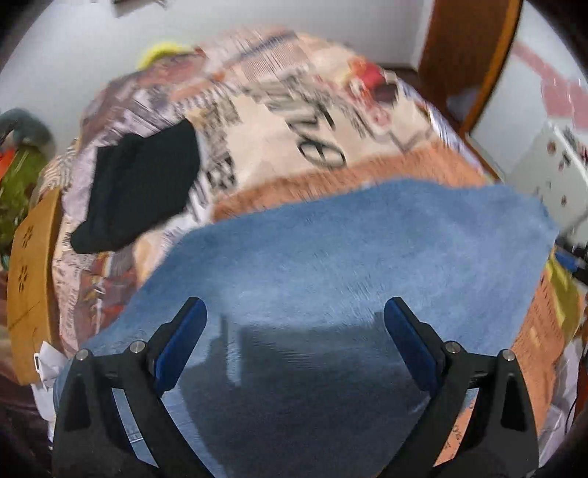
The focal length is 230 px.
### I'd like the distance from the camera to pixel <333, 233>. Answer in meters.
0.177 meters.

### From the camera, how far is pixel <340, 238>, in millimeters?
174 millimeters.

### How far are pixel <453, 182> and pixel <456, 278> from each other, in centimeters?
19.7 centimeters.

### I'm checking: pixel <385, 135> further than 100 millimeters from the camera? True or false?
True.

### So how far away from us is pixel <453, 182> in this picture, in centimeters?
26.7 centimeters.

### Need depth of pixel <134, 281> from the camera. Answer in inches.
9.8 inches.

